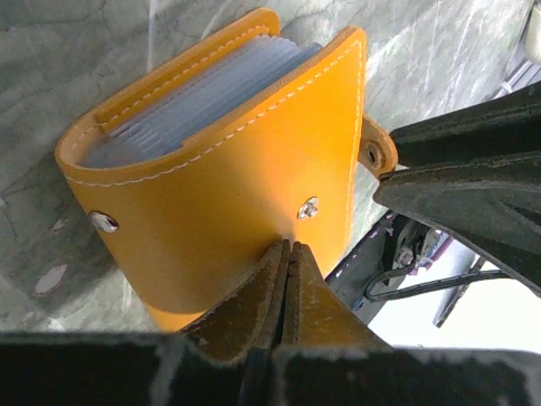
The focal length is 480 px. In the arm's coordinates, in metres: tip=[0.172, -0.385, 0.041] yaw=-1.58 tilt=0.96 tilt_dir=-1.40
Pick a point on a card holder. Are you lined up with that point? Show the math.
Card holder: at (192, 208)
Going straight down, the gripper lands at: (220, 210)
Offset right in the picture ~ -0.030 m
Offset up in the picture ~ 0.040 m
Picture right, in the arm's axes = (cos(yaw), sin(yaw)) = (cos(-1.58), sin(-1.58)) = (-0.009, -1.000)
Picture up, in the arm's axes = (-sin(yaw), cos(yaw)) = (1.000, -0.009)
Move = offset right * picture right + offset up * picture up = -0.030 * (-0.009, -1.000) + 0.040 * (1.000, -0.009) = (0.040, 0.030) m
Goal = tip + move = (0.172, -0.385) + (0.040, 0.030) = (0.212, -0.355) m
Length of the move = sqrt(0.040**2 + 0.030**2) = 0.050 m
Lined up (within 0.02 m)? 0.050 >= 0.02, so no
